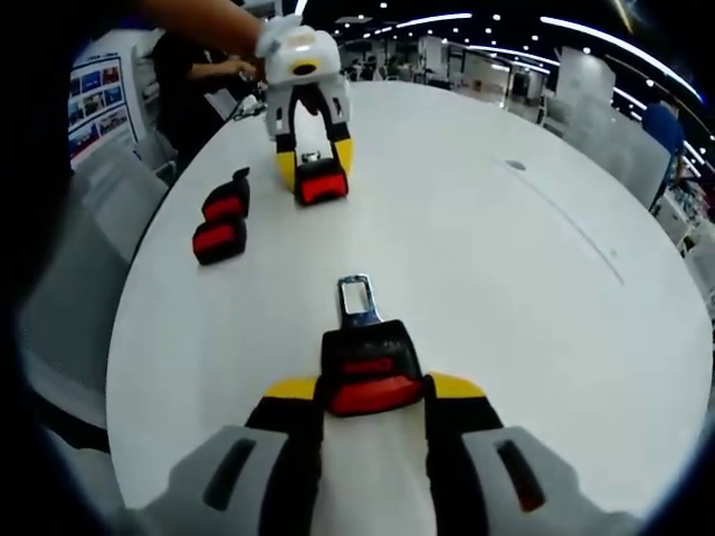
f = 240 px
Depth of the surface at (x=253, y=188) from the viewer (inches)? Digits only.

10.7

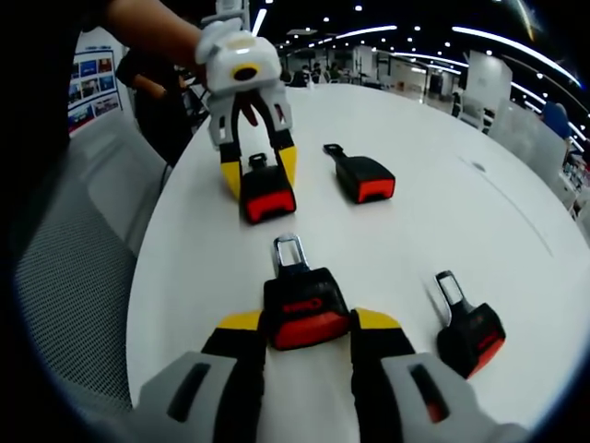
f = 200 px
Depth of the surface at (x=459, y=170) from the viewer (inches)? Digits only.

10.2

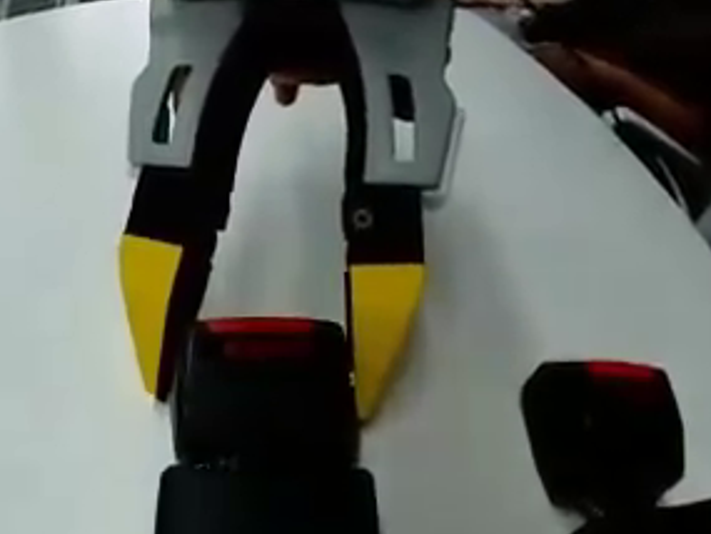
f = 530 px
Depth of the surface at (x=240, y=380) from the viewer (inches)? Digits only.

5.2

